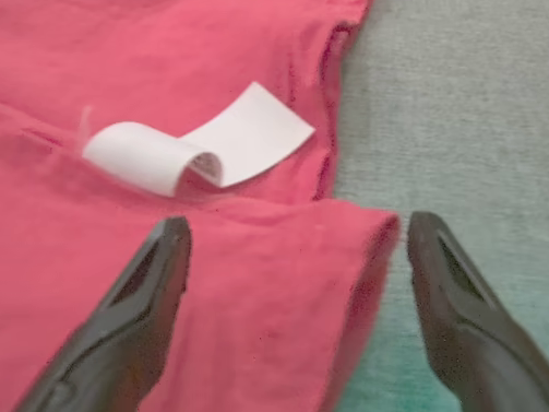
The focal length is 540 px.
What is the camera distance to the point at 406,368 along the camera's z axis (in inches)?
4.41

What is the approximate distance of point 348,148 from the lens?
151mm

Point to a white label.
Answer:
[203, 148]

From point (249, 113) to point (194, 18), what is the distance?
53 mm

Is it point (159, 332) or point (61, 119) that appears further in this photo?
point (61, 119)

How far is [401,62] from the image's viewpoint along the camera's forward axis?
0.590 ft

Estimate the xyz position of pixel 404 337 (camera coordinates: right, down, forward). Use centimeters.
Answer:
(2.8, 2.8, 11.7)

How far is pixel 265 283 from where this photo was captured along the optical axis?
11.7 cm

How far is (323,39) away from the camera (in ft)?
0.546

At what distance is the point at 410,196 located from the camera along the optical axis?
0.140 metres

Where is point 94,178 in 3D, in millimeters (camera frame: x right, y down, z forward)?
(-44, -7, 133)

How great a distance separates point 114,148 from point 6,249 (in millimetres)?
33

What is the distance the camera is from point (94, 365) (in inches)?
2.88

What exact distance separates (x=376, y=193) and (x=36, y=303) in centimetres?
8.4

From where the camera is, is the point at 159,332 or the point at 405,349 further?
the point at 405,349

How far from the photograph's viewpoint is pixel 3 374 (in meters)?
0.104

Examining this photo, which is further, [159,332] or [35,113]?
[35,113]

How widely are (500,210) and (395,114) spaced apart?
0.043 metres
